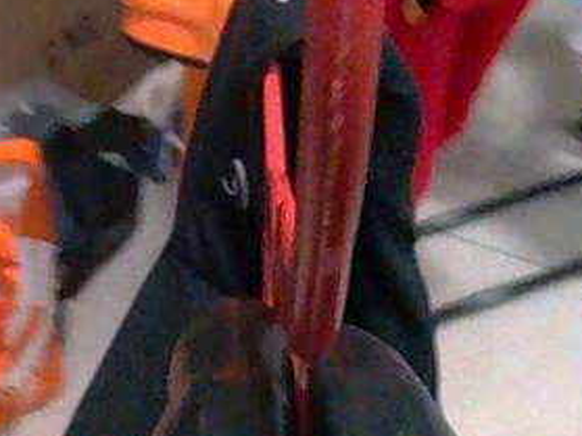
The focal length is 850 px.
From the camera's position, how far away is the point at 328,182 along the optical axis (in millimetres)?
68

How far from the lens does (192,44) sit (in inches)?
19.65

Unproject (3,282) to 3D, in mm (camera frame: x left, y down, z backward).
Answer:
(259, 58, -737)

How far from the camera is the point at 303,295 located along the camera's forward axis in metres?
0.08

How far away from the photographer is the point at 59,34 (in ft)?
3.57

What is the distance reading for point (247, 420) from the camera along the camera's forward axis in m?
0.07

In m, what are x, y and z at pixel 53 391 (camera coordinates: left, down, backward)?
(0.257, 0.187, -0.885)

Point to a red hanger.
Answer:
(336, 40)

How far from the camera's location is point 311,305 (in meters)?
0.08

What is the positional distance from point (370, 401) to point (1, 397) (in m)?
0.82

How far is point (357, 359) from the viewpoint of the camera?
0.256 ft

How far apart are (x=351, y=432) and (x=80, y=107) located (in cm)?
104.9

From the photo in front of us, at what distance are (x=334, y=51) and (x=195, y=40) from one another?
0.45 m

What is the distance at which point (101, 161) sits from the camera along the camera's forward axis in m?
1.02
